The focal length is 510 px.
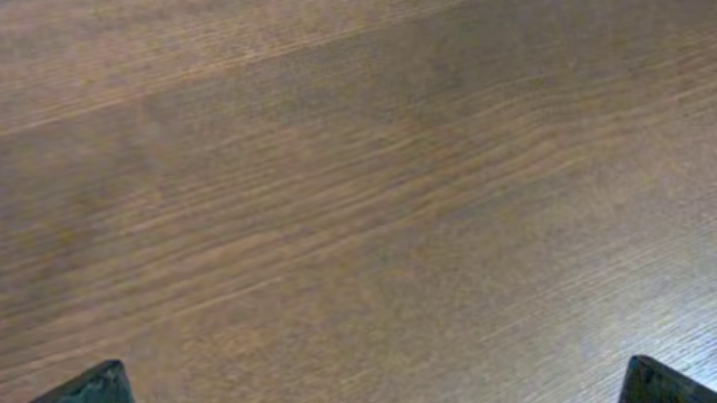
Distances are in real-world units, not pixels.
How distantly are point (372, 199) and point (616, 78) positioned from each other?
0.160 meters

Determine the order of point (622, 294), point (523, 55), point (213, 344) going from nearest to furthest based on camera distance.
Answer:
point (213, 344)
point (622, 294)
point (523, 55)

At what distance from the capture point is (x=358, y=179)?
24.7 centimetres

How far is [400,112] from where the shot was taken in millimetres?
259

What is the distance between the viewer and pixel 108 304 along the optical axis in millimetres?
219

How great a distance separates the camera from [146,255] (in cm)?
22.6

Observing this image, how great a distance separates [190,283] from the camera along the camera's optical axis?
22.5cm

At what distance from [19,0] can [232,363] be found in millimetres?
201

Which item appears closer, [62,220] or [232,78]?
[62,220]

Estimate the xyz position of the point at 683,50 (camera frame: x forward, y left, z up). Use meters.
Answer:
(0.292, -0.194, 0.090)

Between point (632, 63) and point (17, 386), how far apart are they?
0.343 m

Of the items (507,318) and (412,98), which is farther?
(412,98)

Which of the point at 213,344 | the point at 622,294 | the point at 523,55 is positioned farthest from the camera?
the point at 523,55

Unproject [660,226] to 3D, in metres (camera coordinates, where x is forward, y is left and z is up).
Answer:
(0.260, -0.160, -0.013)

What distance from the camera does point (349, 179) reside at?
246 millimetres

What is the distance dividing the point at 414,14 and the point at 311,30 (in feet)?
0.187

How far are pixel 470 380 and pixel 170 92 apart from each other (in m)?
0.196

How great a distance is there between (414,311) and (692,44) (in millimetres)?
236

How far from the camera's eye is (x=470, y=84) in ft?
0.879

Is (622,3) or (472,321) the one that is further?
(622,3)

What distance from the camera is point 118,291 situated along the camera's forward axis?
0.726 ft

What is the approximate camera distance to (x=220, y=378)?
0.217 m

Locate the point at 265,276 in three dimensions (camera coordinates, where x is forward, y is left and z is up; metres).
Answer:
(0.230, 0.042, -0.034)
